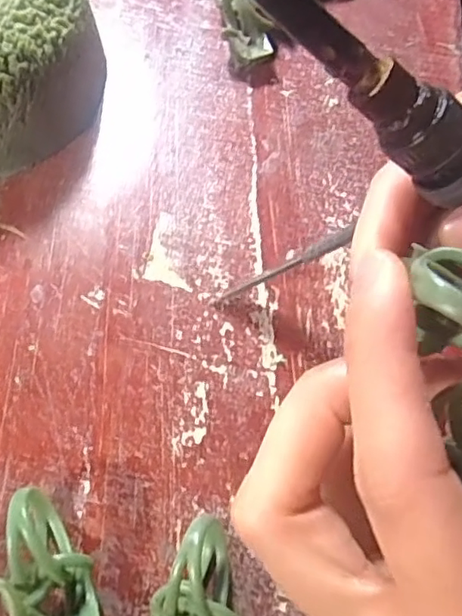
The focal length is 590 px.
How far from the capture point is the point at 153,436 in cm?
19.6

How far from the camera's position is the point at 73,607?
0.554ft

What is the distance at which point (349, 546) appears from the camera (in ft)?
0.40

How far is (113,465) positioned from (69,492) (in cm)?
1.5

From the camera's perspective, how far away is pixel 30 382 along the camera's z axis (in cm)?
19.8

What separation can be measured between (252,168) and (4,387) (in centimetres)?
12.6

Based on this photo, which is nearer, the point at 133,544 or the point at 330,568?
the point at 330,568

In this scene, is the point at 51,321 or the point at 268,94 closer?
the point at 51,321

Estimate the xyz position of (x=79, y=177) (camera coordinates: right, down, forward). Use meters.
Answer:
(-0.061, -0.053, 0.230)

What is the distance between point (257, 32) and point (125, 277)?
0.413 feet

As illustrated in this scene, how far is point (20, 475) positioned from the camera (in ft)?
0.61

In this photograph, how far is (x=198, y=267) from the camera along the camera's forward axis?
220 mm

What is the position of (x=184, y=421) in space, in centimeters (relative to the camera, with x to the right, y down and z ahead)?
(-1.6, 3.7, 19.9)

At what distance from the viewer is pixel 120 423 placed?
0.20 m

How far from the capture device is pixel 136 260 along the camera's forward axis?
0.715ft

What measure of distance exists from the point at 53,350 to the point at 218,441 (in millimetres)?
64

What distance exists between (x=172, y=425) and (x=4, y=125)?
0.12 metres

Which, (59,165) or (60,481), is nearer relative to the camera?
(60,481)

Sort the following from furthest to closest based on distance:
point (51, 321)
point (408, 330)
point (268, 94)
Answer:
point (268, 94) → point (51, 321) → point (408, 330)

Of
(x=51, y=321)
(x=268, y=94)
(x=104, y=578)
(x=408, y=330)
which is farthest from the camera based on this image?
(x=268, y=94)

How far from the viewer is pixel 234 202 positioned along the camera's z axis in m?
0.23

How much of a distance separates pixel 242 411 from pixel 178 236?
7.0cm

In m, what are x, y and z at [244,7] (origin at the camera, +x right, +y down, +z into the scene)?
(0.005, -0.129, 0.243)
